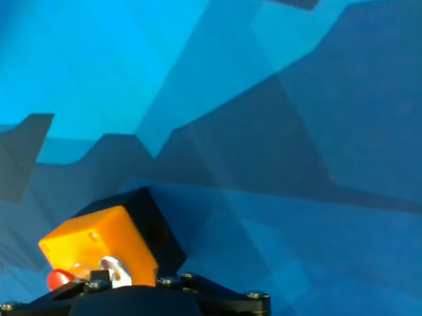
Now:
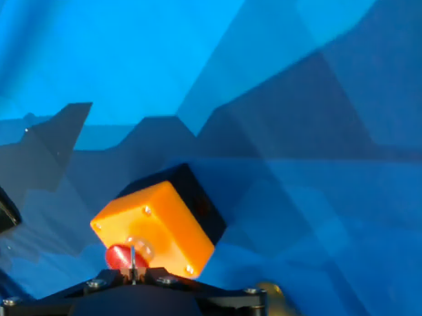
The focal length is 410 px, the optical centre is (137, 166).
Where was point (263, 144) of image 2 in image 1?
[221, 173]
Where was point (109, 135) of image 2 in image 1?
[70, 149]
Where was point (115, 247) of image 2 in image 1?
[58, 272]
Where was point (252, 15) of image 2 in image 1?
[209, 35]
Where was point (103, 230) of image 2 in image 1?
[51, 251]
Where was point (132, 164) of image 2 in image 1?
[92, 182]
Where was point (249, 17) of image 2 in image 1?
[206, 36]
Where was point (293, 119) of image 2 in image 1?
[251, 149]
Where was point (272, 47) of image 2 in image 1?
[229, 70]
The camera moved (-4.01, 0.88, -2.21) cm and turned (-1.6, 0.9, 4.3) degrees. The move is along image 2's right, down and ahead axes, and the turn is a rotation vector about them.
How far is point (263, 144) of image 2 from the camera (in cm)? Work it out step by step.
Same point in image 1: (221, 173)
Lens distortion: small
With the camera's turn undone = (221, 173) rotated by (1.6, -0.9, -4.3) degrees = (214, 155)
Disparity in x = 214 - 263 = -49 px
Pixels from centre = 214 - 137 = 77 px
Depth = (focal length * move right - pixels from centre * move ahead) / disparity = (410 * (-4.01) - 77 * (-2.21)) / (-49) = (-1644.1 - (-170.17)) / (-49) = -1473.93 / (-49) = 30.1 cm
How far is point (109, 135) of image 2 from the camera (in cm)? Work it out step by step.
Same point in image 1: (70, 149)
Lens distortion: small
With the camera's turn undone = (70, 149) rotated by (1.6, -0.9, -4.3) degrees = (62, 143)
Disparity in x = 62 - 109 = -47 px
Pixels from centre = 62 - 137 = -75 px
Depth = (focal length * move right - pixels from centre * move ahead) / disparity = (410 * (-4.01) - (-75) * (-2.21)) / (-47) = (-1644.1 - 165.75) / (-47) = -1809.85 / (-47) = 38.5 cm
